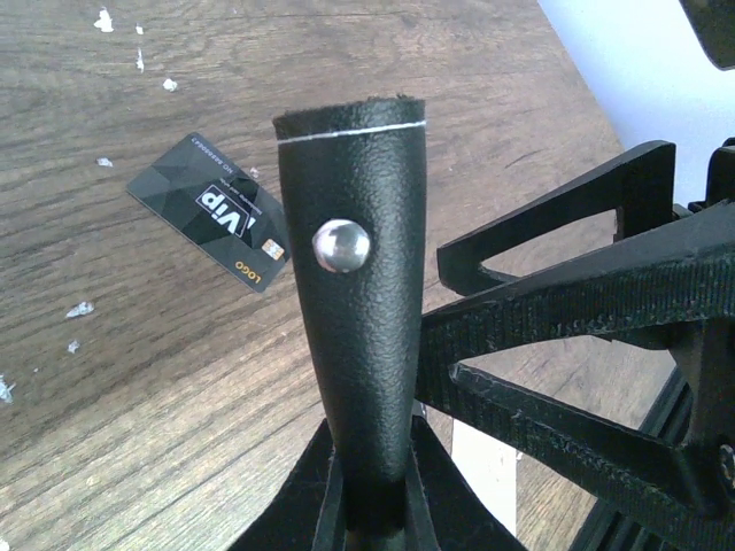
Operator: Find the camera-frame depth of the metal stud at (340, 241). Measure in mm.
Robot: around 54 mm
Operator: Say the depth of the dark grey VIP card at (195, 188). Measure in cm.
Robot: around 23.9 cm
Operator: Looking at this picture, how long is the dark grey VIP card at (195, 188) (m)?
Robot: around 0.085 m
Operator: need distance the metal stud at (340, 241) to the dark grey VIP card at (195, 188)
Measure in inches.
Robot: around 8.3 in
